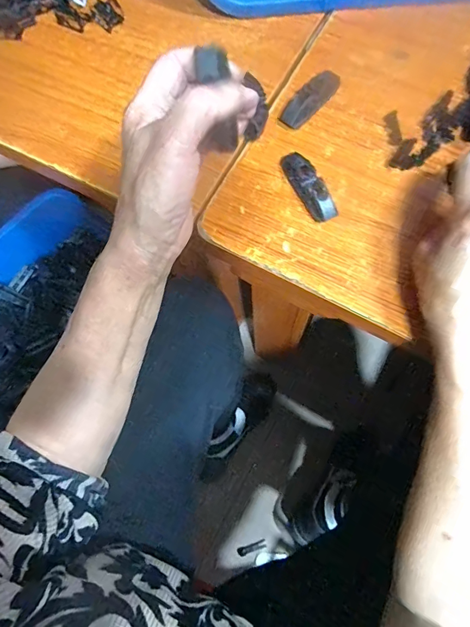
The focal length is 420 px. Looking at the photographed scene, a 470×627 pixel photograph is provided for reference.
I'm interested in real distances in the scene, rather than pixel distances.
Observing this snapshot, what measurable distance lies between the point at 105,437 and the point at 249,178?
9.99 inches

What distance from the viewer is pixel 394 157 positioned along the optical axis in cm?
38.3

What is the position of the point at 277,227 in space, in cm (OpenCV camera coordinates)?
(3.7, -7.5, 36.8)

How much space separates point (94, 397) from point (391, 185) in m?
0.305

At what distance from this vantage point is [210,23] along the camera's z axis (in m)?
0.458

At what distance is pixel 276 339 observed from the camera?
31.63 inches

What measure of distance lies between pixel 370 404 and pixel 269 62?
0.634 m

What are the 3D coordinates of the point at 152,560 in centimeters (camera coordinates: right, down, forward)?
(-6.5, 19.5, 33.3)

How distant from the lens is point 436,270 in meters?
0.290

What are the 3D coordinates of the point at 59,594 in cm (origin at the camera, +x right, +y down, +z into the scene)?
(-10.7, 17.0, 25.5)

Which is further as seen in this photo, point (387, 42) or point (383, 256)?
point (387, 42)

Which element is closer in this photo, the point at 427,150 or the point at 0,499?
the point at 0,499

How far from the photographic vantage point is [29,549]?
26.5cm

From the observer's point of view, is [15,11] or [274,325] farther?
[274,325]

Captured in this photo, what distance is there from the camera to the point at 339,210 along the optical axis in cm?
36.8

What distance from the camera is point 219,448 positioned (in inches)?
30.43

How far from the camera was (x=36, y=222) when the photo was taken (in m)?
0.770

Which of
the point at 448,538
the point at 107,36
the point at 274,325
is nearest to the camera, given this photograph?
the point at 448,538

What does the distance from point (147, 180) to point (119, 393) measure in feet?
0.528

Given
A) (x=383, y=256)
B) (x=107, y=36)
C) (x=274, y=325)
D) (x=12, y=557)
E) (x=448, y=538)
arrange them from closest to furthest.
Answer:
(x=12, y=557) < (x=448, y=538) < (x=383, y=256) < (x=107, y=36) < (x=274, y=325)

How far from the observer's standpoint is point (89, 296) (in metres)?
0.283

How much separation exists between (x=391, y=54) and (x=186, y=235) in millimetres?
317

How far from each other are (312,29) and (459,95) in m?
0.165
